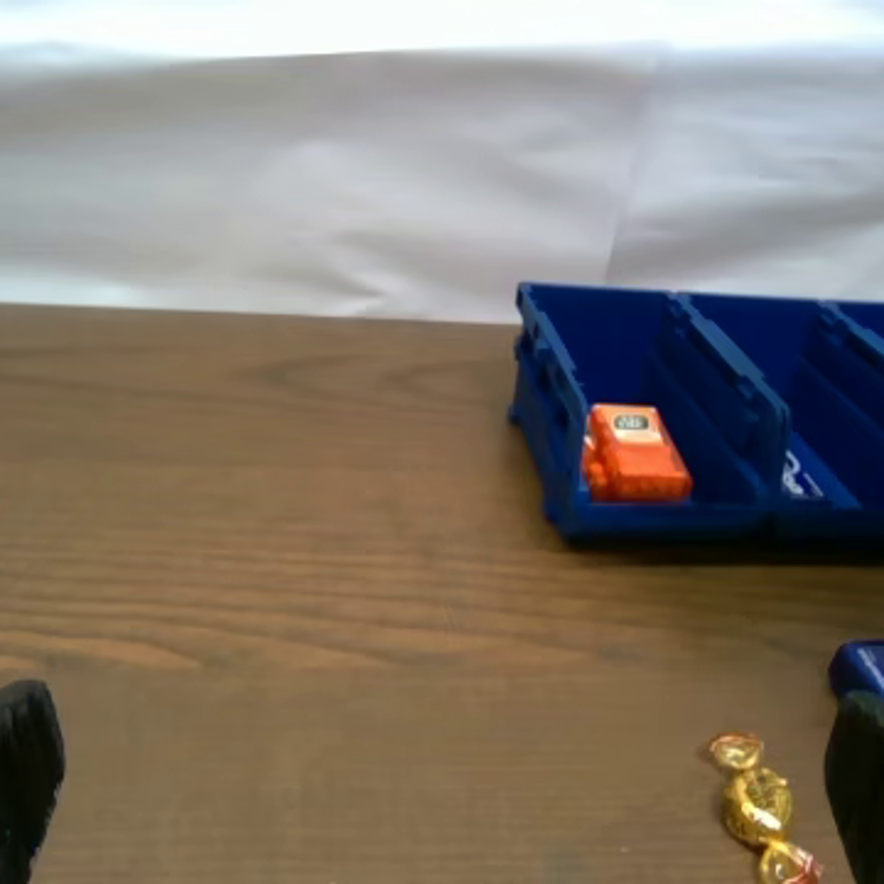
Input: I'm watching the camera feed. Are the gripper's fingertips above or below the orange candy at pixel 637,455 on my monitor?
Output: Below.
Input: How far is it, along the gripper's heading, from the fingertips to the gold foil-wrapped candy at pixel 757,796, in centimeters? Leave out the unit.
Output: 13
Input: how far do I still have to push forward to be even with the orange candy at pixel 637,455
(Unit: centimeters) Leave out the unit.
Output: 28
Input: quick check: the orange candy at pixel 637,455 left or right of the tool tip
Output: right
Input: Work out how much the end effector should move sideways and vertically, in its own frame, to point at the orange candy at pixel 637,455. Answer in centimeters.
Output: 8 right, then 11 down
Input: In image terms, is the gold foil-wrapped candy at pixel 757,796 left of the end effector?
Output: No.
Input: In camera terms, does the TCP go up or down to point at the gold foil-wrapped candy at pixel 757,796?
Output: down
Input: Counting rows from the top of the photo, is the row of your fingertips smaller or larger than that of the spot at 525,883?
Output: Smaller.
